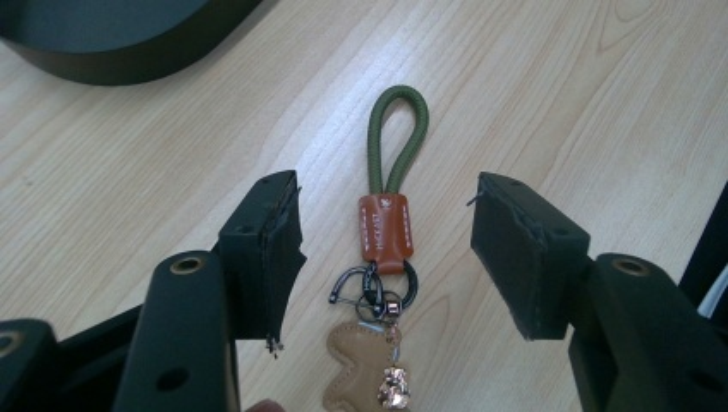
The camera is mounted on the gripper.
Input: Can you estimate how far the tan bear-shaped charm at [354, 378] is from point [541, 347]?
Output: 4 inches
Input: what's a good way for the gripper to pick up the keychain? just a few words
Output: pinch the leather piece gently
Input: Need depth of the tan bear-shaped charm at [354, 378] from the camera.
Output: 7 inches
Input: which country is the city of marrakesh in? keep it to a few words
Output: it's in morocco
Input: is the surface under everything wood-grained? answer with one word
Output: yes
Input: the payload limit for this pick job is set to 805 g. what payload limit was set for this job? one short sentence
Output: the payload limit is 805 g.
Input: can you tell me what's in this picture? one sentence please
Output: a keychain with a green cord loop, a brown leather piece, metal rings and a tan charm lies on a light wood surface between two black gripper fingers, with part of a dark tray at the top left.
